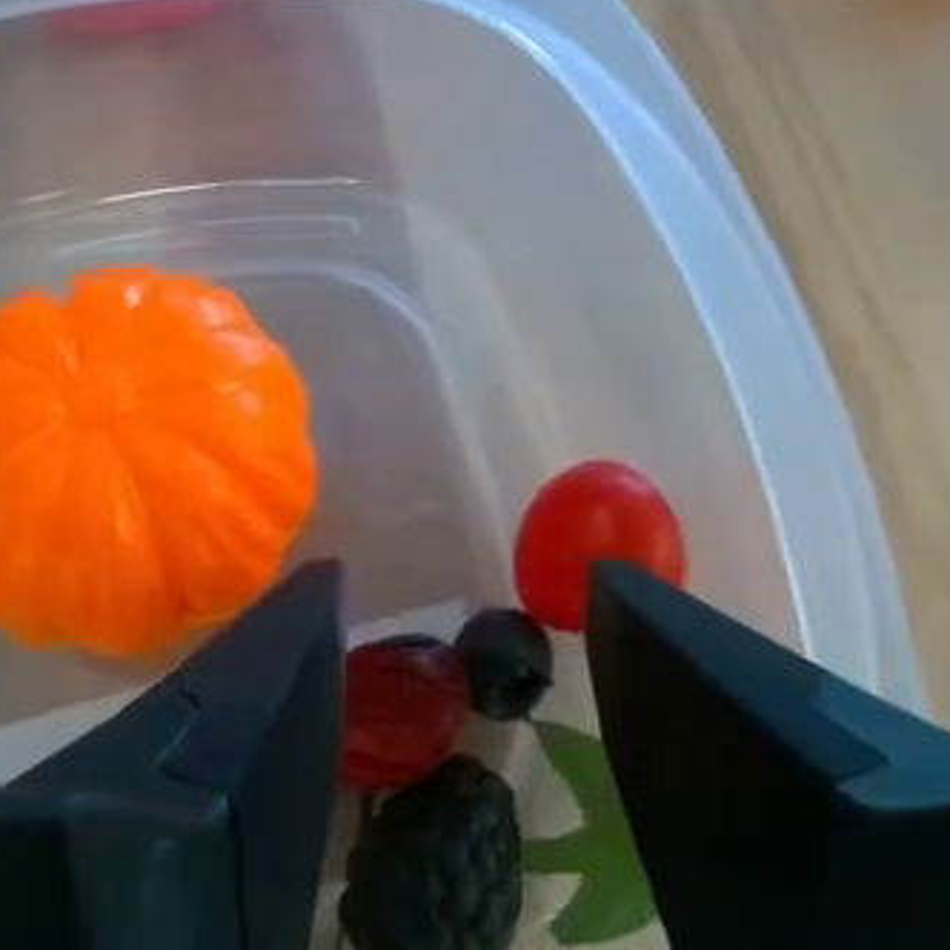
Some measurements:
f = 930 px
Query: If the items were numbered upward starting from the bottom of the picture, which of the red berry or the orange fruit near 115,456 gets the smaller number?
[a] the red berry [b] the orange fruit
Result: a
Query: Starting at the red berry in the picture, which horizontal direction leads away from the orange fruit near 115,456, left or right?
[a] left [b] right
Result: b
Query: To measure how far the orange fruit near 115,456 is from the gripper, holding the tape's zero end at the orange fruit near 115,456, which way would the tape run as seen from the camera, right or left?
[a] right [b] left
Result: a
